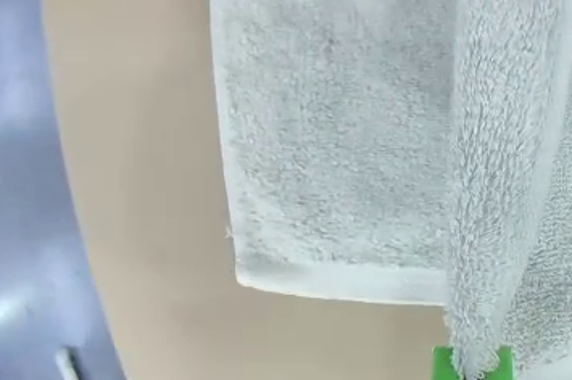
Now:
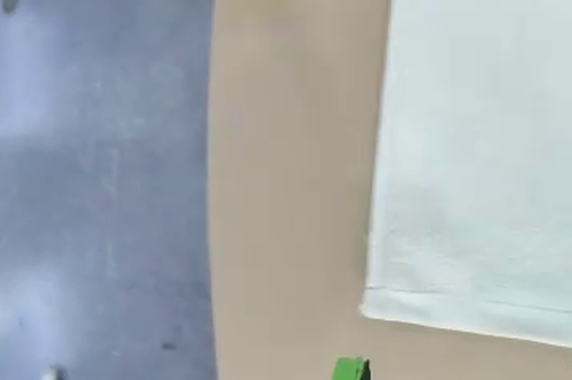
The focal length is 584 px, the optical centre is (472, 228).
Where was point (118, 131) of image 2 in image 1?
hidden
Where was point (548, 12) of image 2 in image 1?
out of view
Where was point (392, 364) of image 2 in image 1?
[281, 356]
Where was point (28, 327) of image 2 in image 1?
[36, 313]
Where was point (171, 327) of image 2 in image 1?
hidden
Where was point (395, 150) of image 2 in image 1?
[232, 128]
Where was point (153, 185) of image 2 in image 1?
hidden
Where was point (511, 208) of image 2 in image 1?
[366, 177]
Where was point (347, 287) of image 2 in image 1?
[218, 280]
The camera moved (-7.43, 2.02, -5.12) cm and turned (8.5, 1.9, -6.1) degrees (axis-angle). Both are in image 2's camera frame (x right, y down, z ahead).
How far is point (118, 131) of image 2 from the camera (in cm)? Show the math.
In image 1: hidden, so can't triangulate
Depth by eye ≈ 126.8 cm
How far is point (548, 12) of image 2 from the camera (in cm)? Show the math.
In image 1: out of view, so can't triangulate
Depth by eye ≈ 27.6 cm
